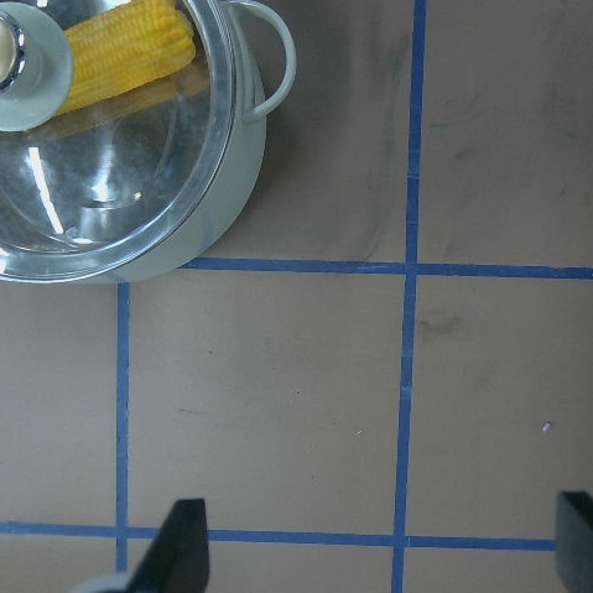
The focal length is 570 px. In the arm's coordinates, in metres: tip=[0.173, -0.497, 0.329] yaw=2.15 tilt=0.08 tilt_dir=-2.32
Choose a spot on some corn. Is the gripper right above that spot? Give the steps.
Corn: at (138, 42)
Spot straight below the gripper: (357, 356)
Error right in the picture ~ -0.144 m
Error up in the picture ~ 0.226 m
Picture right, in the arm's axes = (cos(yaw), sin(yaw)) = (cos(2.15), sin(2.15)) = (-0.547, 0.837)
Picture up, in the arm's axes = (-sin(yaw), cos(yaw)) = (-0.837, -0.547)
Move = error right * picture right + error up * picture up = -0.144 * (-0.547, 0.837) + 0.226 * (-0.837, -0.547) = (-0.110, -0.244) m
New position = tip + move = (0.173, -0.497) + (-0.110, -0.244) = (0.063, -0.741) m
Distance to move = sqrt((-0.110)**2 + (-0.244)**2) = 0.268 m
Lined up (within 0.02 m)? 0.268 >= 0.02, so no
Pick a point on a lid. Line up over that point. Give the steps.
Lid: at (63, 199)
Spot straight below the gripper: (357, 356)
Error right in the picture ~ -0.215 m
Error up in the picture ~ 0.128 m
Picture right, in the arm's axes = (cos(yaw), sin(yaw)) = (cos(2.15), sin(2.15)) = (-0.547, 0.837)
Picture up, in the arm's axes = (-sin(yaw), cos(yaw)) = (-0.837, -0.547)
Move = error right * picture right + error up * picture up = -0.215 * (-0.547, 0.837) + 0.128 * (-0.837, -0.547) = (0.010, -0.250) m
New position = tip + move = (0.173, -0.497) + (0.010, -0.250) = (0.183, -0.747) m
Distance to move = sqrt(0.010**2 + (-0.250)**2) = 0.250 m
Lined up to begin with (within 0.02 m)? 0.250 >= 0.02, so no
